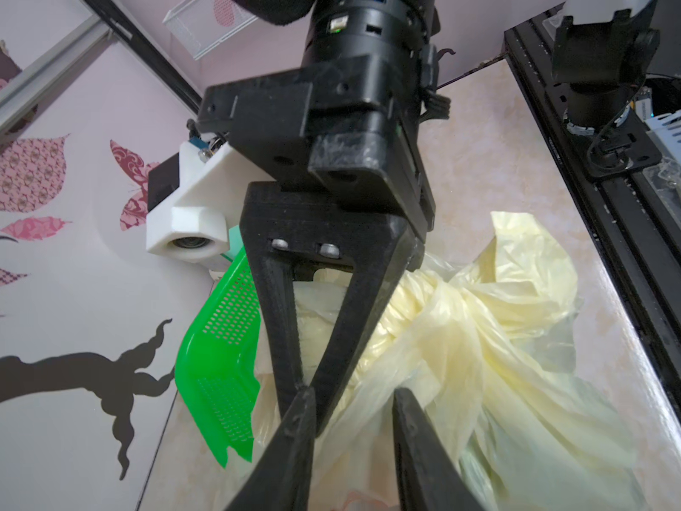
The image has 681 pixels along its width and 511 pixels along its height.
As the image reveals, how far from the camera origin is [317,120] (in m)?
0.074

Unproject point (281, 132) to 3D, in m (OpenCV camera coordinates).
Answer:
(-0.015, -0.030, 0.074)

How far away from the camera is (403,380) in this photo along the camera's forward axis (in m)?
0.095

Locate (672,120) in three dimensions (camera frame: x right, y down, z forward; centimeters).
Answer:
(40.4, -15.3, 32.7)

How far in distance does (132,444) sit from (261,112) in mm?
674

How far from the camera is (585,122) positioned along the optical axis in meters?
0.363

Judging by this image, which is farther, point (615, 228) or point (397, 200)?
point (615, 228)

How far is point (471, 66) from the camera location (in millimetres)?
647

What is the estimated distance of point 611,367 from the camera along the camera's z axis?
0.271 metres

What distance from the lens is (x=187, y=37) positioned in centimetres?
62.8

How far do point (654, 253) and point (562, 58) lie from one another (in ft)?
0.734

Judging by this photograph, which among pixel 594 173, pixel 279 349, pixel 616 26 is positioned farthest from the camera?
pixel 594 173

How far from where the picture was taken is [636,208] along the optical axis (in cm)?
31.7

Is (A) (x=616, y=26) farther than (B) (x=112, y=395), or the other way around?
(B) (x=112, y=395)

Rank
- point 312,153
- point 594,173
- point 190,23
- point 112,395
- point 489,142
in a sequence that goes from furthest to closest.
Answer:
point 190,23
point 112,395
point 489,142
point 594,173
point 312,153

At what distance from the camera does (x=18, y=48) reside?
0.490 m

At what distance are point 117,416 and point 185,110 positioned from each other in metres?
0.674

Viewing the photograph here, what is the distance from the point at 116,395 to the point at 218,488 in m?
0.258

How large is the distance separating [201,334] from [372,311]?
46.8 cm

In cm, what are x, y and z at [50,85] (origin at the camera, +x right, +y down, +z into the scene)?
(-50.9, -27.9, 50.8)

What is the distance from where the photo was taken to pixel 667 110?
337 millimetres

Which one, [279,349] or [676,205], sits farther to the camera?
[676,205]

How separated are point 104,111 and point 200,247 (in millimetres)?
654
